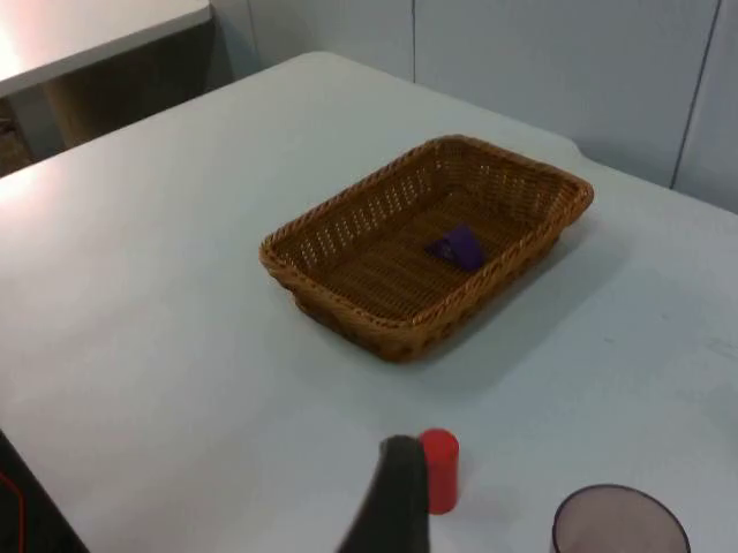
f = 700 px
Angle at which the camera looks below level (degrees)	39°
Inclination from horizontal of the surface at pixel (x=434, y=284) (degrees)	0°
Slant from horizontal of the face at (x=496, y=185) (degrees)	75°
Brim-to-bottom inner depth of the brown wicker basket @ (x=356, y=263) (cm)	5.8 cm
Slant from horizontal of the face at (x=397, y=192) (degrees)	76°
